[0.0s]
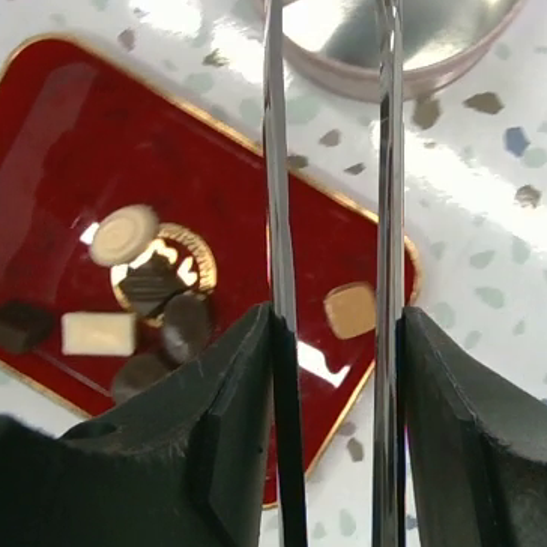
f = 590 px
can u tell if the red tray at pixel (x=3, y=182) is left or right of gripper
Left
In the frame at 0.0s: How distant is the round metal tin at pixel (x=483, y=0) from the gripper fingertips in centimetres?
22.6 centimeters
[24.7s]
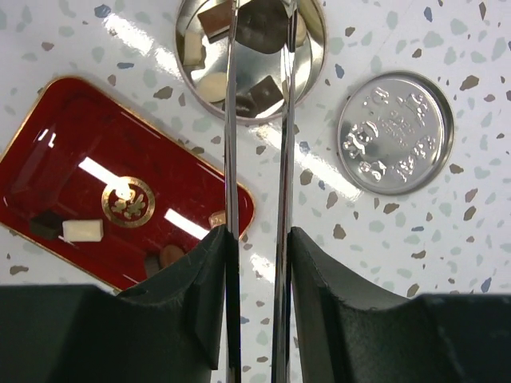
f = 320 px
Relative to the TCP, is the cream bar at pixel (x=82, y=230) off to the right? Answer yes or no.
No
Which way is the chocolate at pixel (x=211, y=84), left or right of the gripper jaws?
Left
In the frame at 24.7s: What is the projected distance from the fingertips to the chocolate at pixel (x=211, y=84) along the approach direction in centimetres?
19.4 centimeters
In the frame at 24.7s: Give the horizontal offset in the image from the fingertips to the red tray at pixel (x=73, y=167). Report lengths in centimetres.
19.5 centimeters to the left
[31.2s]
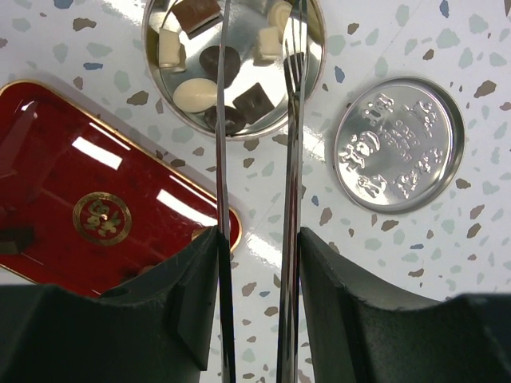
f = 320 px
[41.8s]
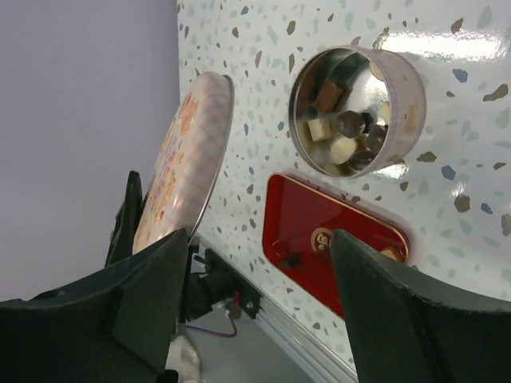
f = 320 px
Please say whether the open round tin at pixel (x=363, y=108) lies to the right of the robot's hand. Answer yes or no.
Yes
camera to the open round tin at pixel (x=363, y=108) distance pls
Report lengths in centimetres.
36.2 centimeters
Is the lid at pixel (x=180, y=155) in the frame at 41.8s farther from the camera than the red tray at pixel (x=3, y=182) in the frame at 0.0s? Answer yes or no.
No
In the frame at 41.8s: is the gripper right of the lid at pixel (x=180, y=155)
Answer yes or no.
Yes
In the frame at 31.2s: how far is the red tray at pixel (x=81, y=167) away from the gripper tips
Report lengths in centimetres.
22.5 centimeters
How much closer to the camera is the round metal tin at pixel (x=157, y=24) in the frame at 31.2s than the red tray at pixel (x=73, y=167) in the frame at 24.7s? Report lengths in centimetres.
7.8 centimeters
